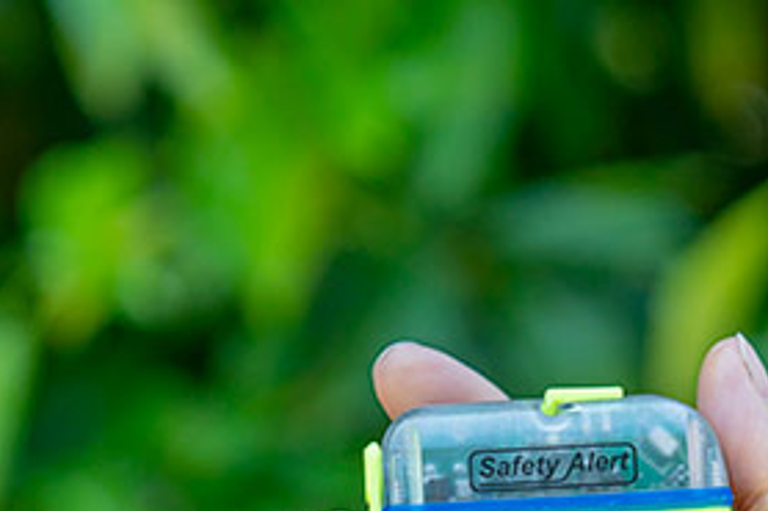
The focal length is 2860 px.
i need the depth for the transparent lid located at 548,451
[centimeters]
58.3 centimeters

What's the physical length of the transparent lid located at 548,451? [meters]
0.068 meters

